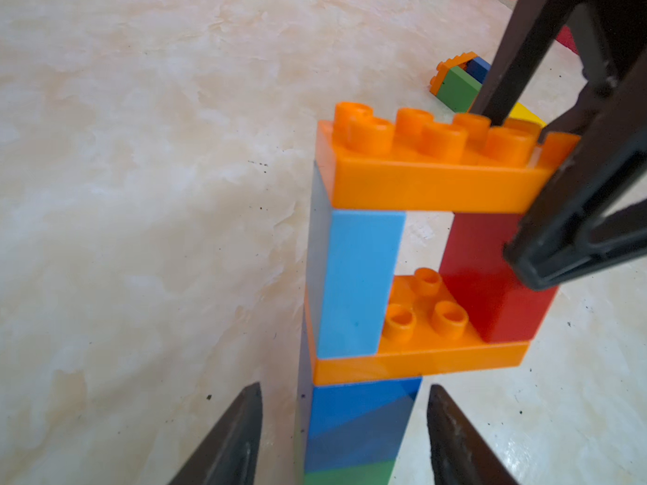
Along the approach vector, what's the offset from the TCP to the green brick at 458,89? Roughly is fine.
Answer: about 29 centimeters
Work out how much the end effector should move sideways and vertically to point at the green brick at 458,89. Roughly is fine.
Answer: right 12 centimeters, up 5 centimeters
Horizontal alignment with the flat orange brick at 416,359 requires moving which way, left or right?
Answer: right
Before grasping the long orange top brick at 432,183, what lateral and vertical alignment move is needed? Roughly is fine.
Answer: right 2 centimeters, up 7 centimeters
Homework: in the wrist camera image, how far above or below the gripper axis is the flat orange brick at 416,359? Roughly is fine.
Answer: up 3 centimeters
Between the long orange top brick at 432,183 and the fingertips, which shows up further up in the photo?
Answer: the long orange top brick at 432,183
